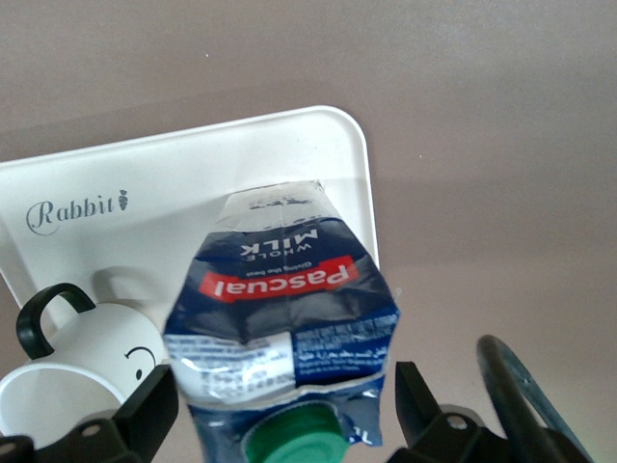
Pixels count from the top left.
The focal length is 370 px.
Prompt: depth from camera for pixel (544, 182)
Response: 304 millimetres

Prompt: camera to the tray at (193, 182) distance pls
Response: 281 millimetres

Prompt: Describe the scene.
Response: A blue and white Pascual whole milk carton with a green cap appears upside down in front of a white tray marked "Rabbit". To its left is a white mug with a black handle and a simple face drawn on it. Black gripper parts show along the bottom edge, over a plain greyish-brown surface.

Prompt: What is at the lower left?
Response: It is a white mug with a black handle.

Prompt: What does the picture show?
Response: A gripper's camera view of a milk carton, a white mug and a white tray on a greyish-brown surface.

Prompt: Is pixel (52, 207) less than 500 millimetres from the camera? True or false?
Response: true

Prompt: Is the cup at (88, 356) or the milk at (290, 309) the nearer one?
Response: the milk

